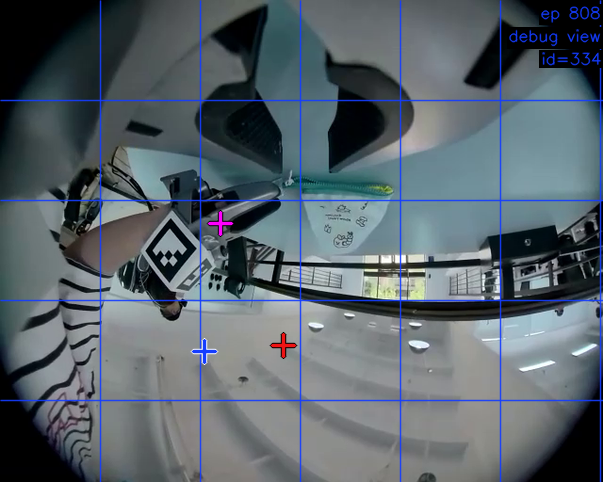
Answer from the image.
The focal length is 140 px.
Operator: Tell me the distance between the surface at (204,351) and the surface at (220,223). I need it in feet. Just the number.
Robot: 16.7
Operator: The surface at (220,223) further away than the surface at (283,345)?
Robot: No.
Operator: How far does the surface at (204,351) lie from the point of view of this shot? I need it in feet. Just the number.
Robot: 10.0
